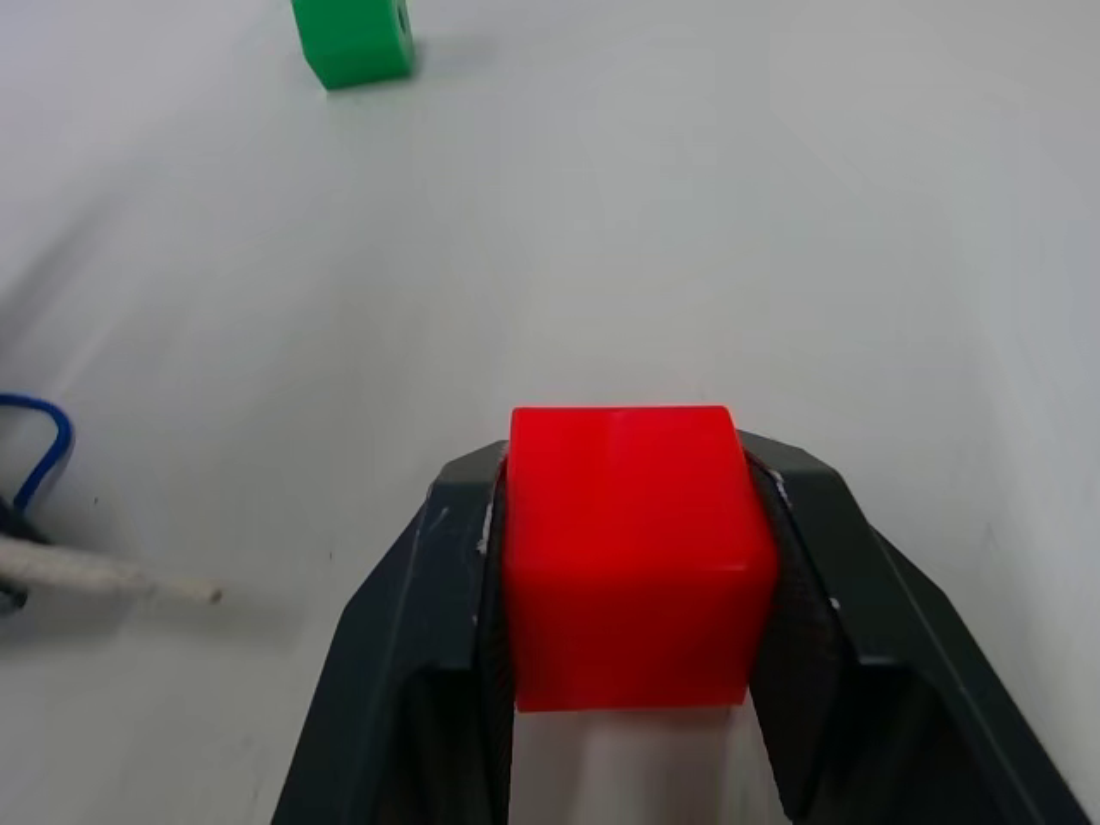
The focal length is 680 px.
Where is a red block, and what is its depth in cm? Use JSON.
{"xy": [640, 554], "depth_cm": 6.9}
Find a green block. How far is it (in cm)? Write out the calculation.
Position in the image: (356, 42)
Endpoints: (303, 46), (408, 28)
Size in the image = √((408 - 303)² + (46 - 28)²) = 107 px
Physical size ≈ 3.1 cm
Distance from the camera = focal length · physical size / size in the image = 680 · 3.1 / 107 = 19.7 cm
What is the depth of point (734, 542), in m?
0.070
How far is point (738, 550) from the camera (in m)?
0.070
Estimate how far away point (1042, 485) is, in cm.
10.7
